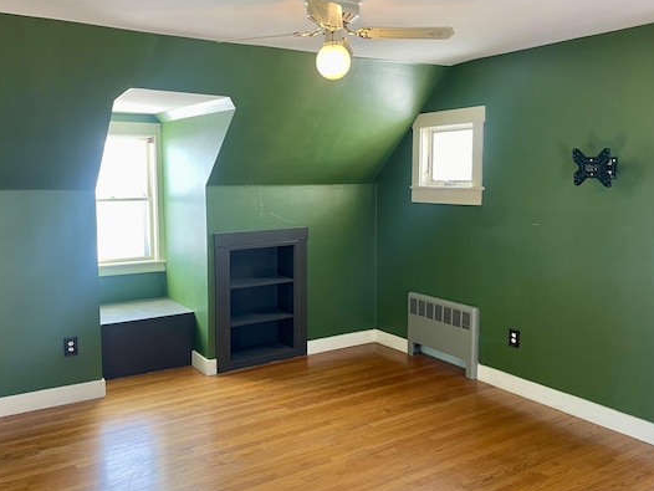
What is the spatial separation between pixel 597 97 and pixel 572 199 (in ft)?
2.02

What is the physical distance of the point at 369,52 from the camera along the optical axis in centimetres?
379

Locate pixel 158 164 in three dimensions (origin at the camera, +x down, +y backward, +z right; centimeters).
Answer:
(-69, -506, -143)

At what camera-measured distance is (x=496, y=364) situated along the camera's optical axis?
14.2 feet

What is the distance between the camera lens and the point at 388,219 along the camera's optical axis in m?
5.21

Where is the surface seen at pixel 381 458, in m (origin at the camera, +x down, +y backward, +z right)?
(1.15, -3.25, 0.29)

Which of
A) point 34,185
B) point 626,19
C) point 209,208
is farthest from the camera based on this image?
point 209,208

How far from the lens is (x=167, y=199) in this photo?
5.04 m

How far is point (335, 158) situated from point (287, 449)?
2.32 m

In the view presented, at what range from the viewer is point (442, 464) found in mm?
3189

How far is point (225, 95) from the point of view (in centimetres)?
381

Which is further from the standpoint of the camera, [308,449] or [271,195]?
[271,195]

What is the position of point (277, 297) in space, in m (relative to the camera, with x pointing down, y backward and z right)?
(0.45, -5.10, -0.42)

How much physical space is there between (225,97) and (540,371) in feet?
9.01

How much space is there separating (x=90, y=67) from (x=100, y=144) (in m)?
0.62

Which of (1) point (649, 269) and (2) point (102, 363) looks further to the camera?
(2) point (102, 363)

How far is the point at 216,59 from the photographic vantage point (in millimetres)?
3520

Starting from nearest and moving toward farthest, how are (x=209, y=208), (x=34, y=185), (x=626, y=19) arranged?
(x=626, y=19), (x=34, y=185), (x=209, y=208)

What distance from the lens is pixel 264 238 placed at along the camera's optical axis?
186 inches

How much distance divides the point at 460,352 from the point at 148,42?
3.06 metres

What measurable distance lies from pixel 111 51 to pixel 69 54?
214 mm

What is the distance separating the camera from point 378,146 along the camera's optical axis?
15.9 ft

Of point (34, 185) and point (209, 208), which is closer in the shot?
point (34, 185)
